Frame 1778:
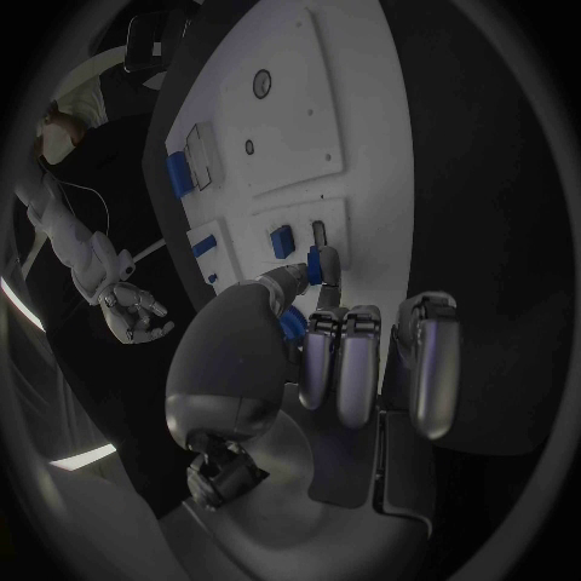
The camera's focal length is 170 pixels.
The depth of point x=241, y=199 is 0.185 meters.
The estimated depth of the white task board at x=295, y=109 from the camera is 0.097 meters.
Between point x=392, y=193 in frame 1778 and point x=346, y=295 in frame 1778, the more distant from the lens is point x=346, y=295 in frame 1778.
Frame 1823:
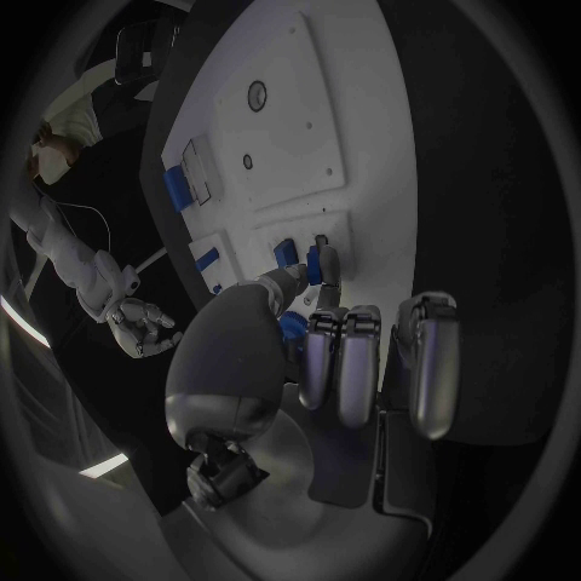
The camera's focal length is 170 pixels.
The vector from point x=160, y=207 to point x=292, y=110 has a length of 0.498 meters.
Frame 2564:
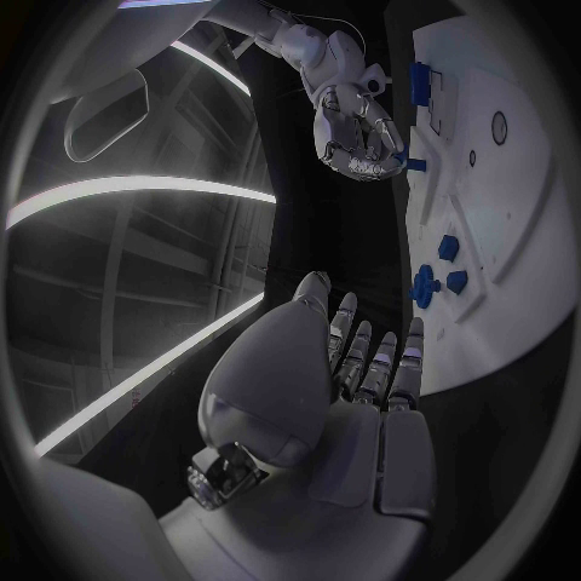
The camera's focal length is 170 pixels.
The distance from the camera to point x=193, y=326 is 2.276 meters.
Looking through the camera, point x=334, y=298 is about 1.110 meters away.
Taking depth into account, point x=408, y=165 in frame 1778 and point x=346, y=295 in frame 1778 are 0.112 meters apart.
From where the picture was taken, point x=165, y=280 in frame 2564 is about 1.797 meters away.
